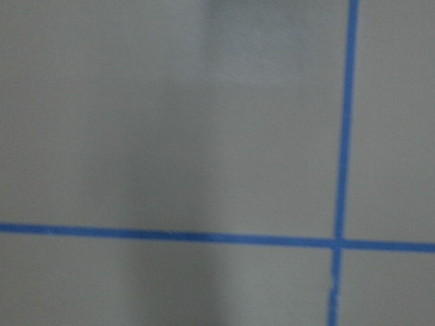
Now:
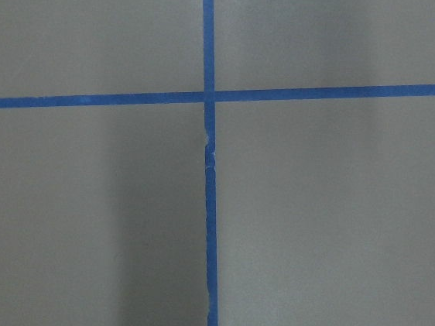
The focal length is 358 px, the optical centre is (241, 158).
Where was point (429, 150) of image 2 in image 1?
out of view
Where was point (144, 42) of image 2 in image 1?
[287, 187]
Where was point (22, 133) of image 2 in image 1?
[162, 267]
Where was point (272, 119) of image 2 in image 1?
[403, 266]
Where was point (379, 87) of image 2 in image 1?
out of view
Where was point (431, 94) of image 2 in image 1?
out of view
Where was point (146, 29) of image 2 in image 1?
[290, 174]
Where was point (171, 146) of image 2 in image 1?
[308, 287]
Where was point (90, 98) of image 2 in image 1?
[232, 237]
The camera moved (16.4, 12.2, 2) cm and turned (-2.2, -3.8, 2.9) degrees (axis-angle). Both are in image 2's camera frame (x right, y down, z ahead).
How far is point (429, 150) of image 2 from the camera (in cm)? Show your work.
Match in image 1: out of view, so can't triangulate
Depth by eye ≈ 32.4 cm
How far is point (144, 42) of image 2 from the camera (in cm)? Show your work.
Match in image 1: (287, 187)
Lens distortion: small
Without the rotation = (287, 187) rotated by (2.2, 3.8, -2.9) degrees = (312, 170)
Shift in x = 312 - 144 = 168 px
Pixels from centre = 312 - 241 = 71 px
Depth = (focal length * move right - pixels from centre * move ahead) / shift = (358 * 16.4 - 71 * 2) / 168 = (5871.2 - 142) / 168 = 5729.2 / 168 = 34.1 cm
